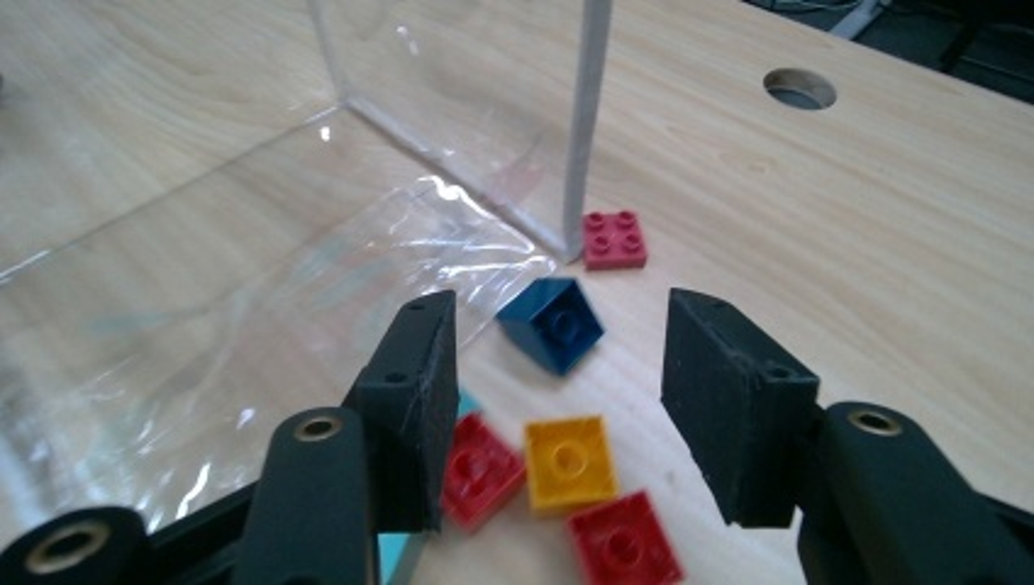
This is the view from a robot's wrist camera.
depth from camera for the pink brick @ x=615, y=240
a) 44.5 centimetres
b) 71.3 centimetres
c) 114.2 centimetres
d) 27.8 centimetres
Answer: d
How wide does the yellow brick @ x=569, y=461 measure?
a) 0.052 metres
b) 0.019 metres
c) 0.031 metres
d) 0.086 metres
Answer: c
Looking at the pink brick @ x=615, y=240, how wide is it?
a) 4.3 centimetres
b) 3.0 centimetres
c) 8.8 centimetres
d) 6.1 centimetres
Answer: b
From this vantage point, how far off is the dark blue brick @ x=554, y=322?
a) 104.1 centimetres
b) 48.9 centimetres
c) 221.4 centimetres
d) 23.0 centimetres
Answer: d
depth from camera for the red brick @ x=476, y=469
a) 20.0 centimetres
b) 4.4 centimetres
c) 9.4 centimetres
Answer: a
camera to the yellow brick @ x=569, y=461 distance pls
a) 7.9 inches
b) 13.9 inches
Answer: a
